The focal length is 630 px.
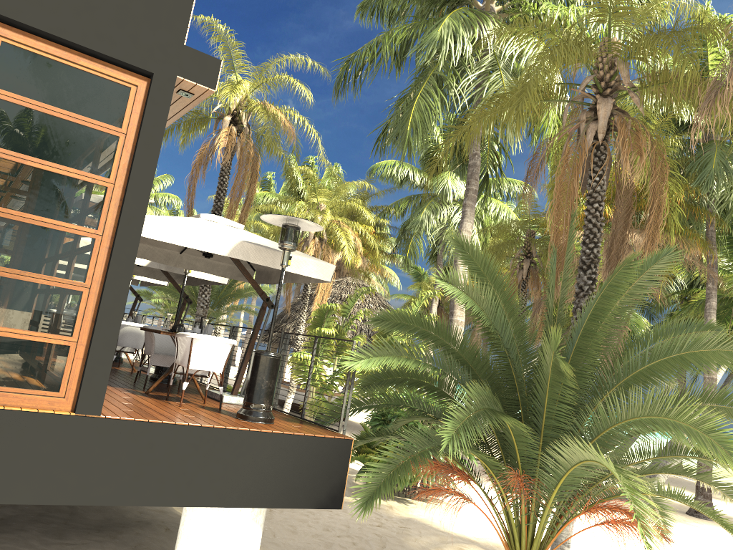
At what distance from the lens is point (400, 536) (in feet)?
32.2

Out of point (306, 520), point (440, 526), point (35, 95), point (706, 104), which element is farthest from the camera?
point (440, 526)

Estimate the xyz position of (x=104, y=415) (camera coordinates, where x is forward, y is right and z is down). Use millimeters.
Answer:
(5252, -2165, 1264)

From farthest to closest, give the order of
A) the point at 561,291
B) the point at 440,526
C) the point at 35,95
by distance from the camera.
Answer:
the point at 440,526 → the point at 561,291 → the point at 35,95

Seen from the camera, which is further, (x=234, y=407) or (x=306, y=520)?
(x=306, y=520)

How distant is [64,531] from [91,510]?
1.25 m

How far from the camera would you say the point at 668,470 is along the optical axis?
7399mm

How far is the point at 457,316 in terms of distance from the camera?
14734 mm

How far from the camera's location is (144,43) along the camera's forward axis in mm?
5492

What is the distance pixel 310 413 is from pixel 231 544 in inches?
403

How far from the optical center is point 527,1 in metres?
16.4

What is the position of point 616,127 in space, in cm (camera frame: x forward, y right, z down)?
(989, 390, -212)

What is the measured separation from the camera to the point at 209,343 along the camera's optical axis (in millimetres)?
6864

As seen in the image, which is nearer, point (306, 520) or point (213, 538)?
point (213, 538)

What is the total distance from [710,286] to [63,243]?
20.4m

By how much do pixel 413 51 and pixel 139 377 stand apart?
862cm

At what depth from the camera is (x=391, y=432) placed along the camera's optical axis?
8.01 metres

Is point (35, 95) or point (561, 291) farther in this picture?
point (561, 291)

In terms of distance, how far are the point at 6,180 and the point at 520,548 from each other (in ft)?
21.3

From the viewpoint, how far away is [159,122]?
554 cm

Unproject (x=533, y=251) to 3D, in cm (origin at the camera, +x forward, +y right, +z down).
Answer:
(2314, 610, -43)

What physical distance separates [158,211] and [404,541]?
1878 inches

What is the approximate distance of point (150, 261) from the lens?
983cm
